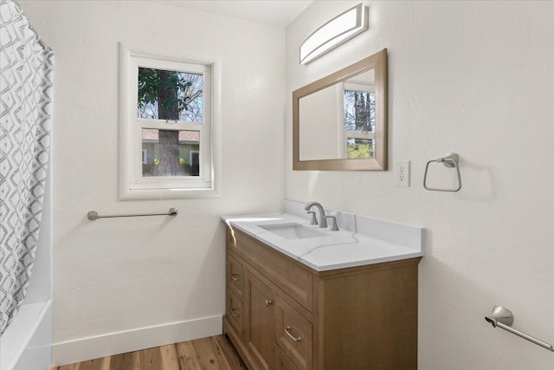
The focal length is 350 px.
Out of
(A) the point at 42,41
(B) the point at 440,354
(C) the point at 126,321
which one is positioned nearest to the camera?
(B) the point at 440,354

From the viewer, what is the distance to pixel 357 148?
72.5 inches

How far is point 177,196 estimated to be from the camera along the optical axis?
235 cm

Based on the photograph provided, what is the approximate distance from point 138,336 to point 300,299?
1440mm

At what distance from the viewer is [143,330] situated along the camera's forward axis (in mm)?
2291

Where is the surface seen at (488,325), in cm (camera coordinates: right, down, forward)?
(74, 49, 122)

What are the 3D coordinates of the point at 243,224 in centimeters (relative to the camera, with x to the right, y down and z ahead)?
(-21, 24, 213)

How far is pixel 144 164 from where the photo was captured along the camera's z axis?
7.66 ft

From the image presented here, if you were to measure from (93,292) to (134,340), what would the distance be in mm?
417

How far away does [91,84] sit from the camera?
7.00ft

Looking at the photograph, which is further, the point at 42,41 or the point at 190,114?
the point at 190,114

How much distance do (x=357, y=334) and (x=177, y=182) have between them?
1579mm

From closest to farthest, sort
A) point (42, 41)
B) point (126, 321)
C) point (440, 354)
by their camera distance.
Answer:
point (440, 354) < point (42, 41) < point (126, 321)

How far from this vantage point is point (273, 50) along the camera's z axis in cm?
262

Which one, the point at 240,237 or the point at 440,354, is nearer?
the point at 440,354

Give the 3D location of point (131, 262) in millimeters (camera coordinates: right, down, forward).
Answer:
(-951, 503, 2264)

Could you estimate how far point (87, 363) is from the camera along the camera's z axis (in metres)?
2.13

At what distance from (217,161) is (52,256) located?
3.80ft

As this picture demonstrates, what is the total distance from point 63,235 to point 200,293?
94cm

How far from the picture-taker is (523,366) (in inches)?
43.6

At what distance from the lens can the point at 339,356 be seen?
1.30m

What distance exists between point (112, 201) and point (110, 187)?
9 cm

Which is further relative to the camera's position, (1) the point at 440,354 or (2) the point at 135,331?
(2) the point at 135,331
